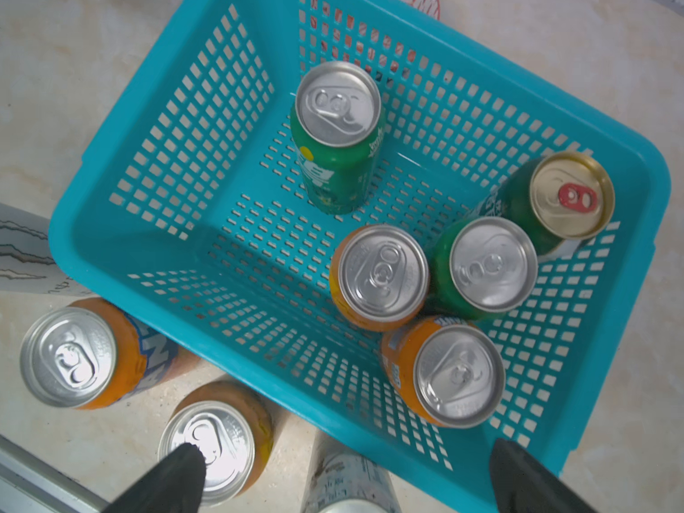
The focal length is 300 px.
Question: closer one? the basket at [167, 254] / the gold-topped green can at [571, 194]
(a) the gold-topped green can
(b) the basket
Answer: (a)

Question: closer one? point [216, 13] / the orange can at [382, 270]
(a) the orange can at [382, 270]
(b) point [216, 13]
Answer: (a)

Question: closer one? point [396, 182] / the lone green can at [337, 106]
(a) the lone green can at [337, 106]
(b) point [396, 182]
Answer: (a)

